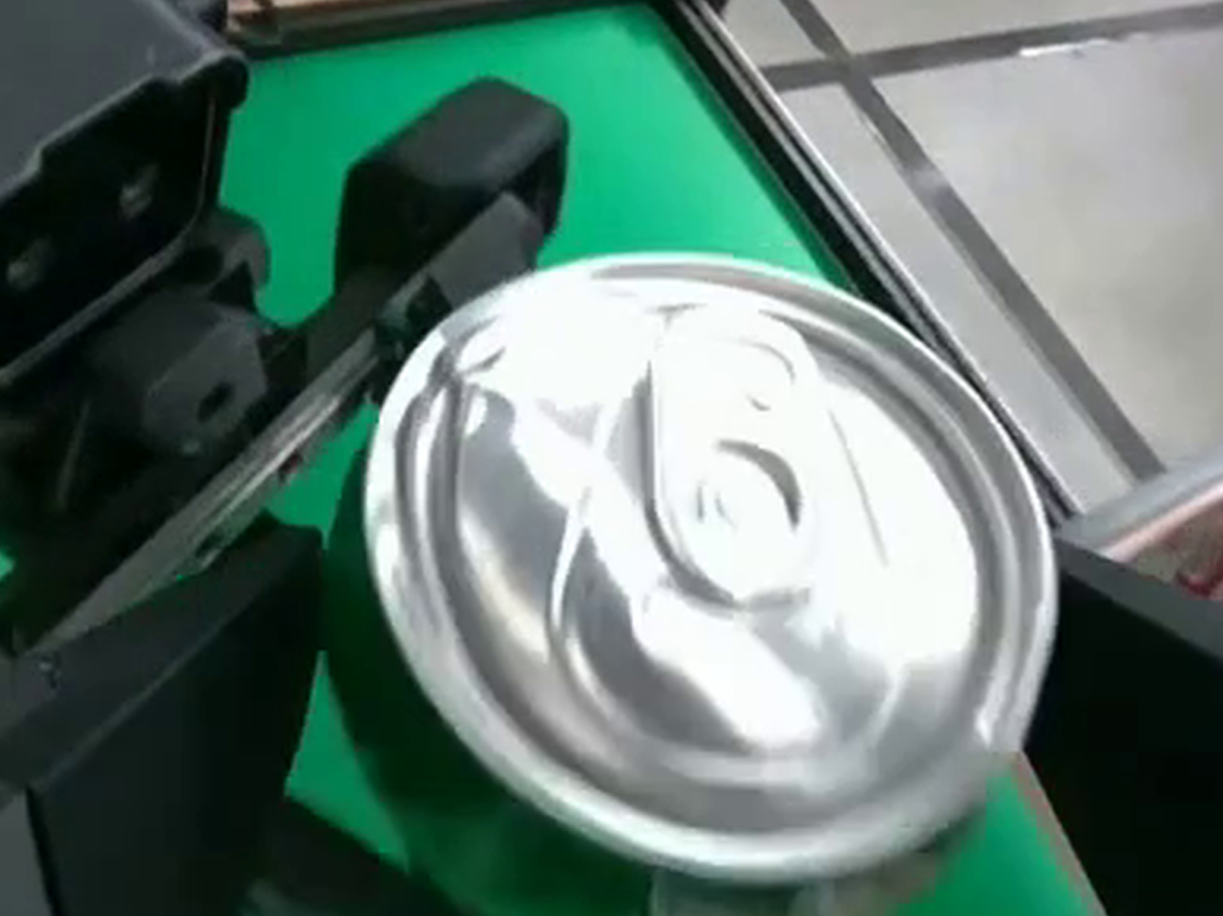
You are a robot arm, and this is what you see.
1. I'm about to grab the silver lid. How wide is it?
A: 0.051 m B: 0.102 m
A
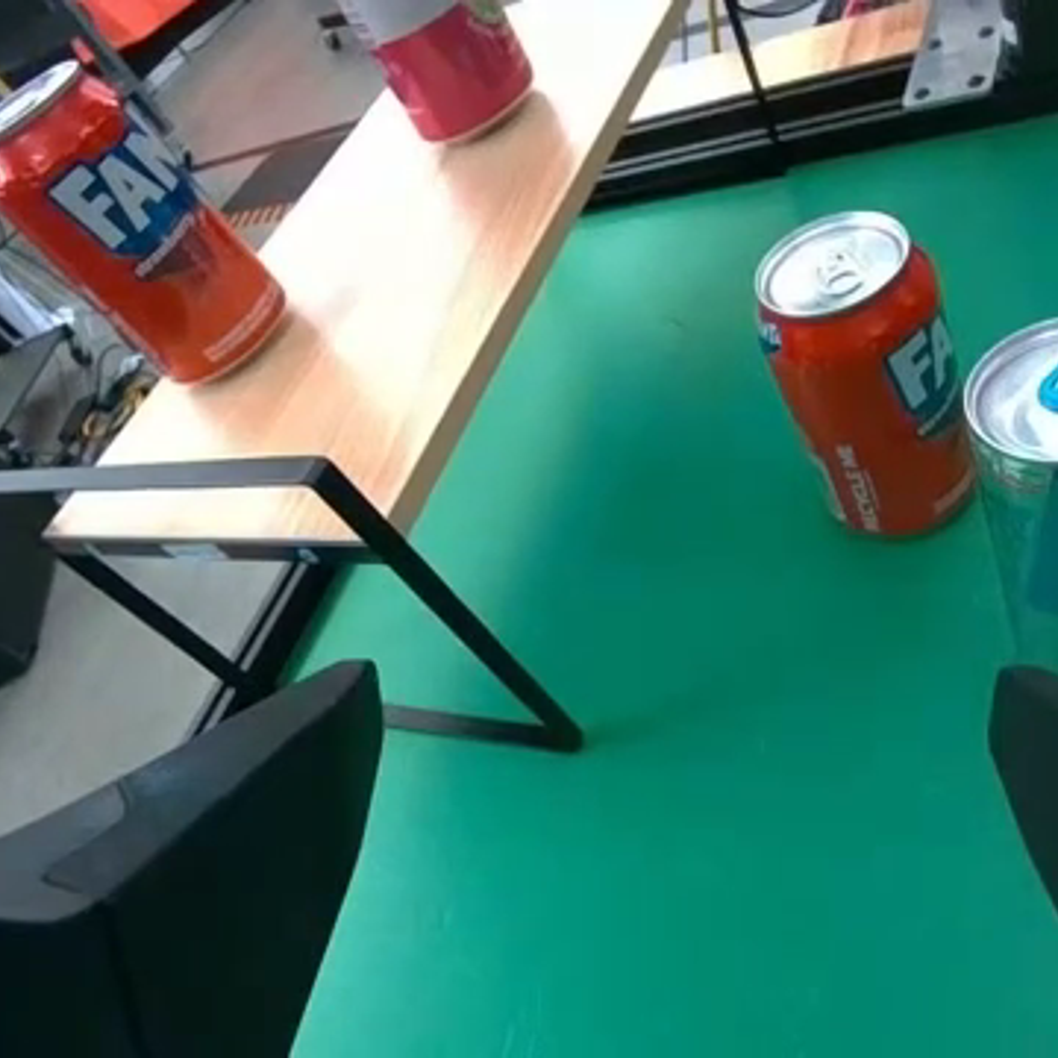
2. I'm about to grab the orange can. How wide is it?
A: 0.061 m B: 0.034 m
A
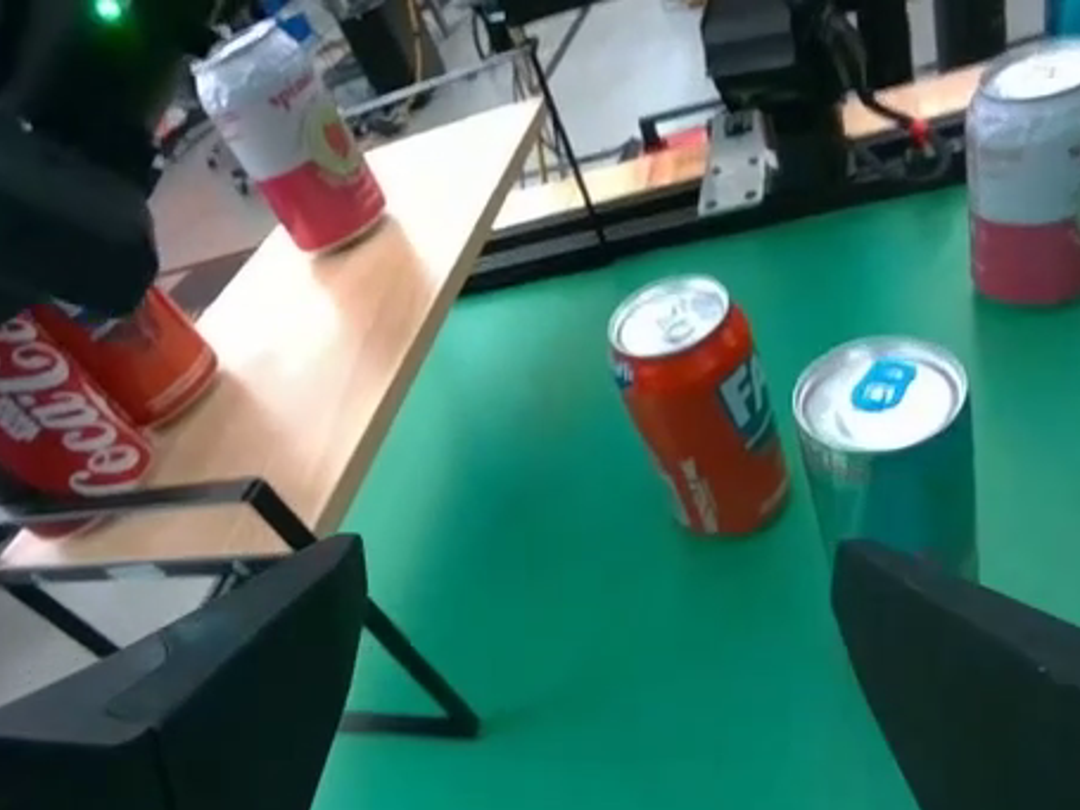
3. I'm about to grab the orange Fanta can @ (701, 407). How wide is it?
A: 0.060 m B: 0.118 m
A
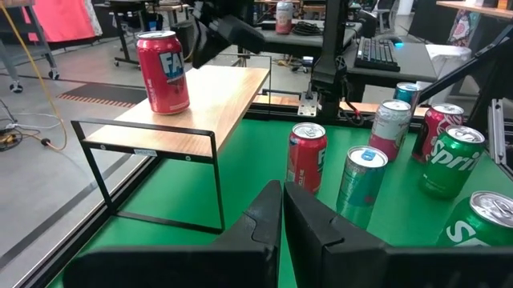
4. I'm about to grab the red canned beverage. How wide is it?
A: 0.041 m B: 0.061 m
B
